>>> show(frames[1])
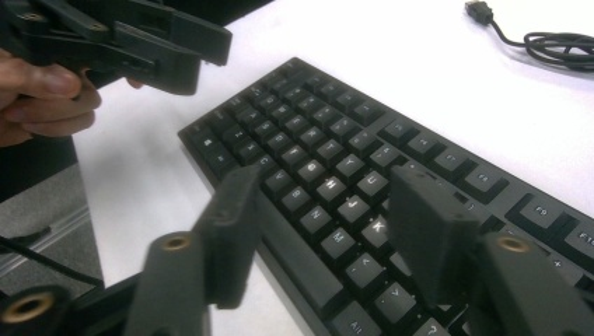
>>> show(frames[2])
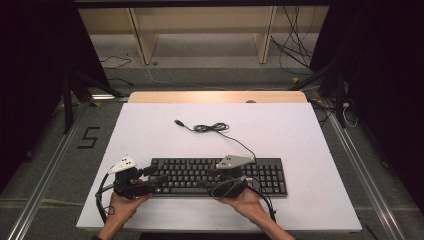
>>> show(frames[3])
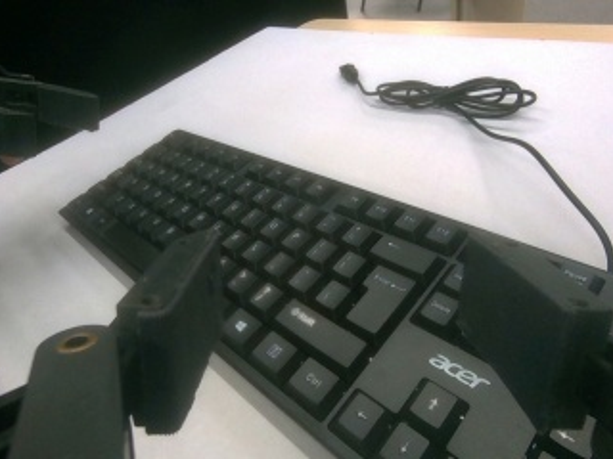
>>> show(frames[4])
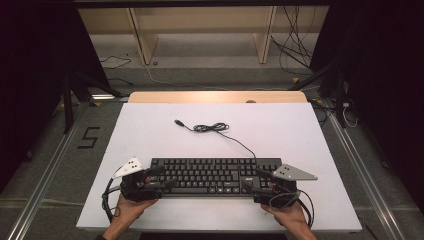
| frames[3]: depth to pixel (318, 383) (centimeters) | 17.0 |
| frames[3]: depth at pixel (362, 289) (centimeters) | 19.9 |
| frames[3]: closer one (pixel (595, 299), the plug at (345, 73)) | pixel (595, 299) |
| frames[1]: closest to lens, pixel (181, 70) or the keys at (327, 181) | pixel (181, 70) |
